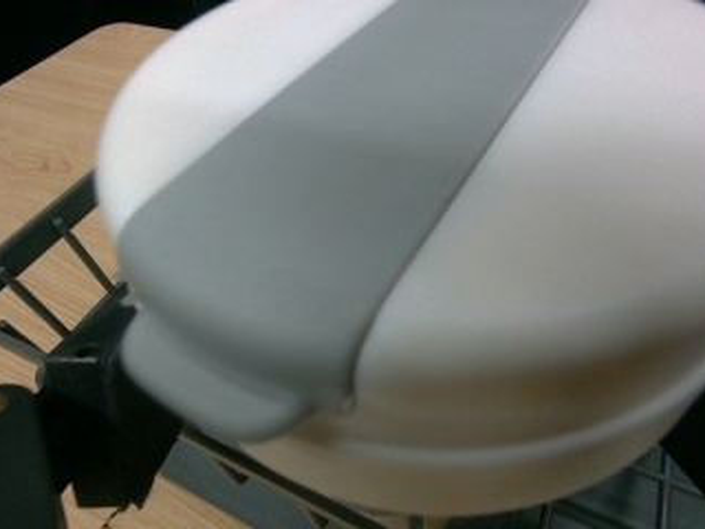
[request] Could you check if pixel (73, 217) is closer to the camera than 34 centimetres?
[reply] Yep
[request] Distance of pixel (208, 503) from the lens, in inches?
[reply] 7.1
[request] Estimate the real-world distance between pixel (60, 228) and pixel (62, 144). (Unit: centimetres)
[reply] 25.7
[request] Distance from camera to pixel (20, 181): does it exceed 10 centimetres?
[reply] Yep
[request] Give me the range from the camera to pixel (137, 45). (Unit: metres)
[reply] 0.448
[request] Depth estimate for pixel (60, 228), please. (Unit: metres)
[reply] 0.141
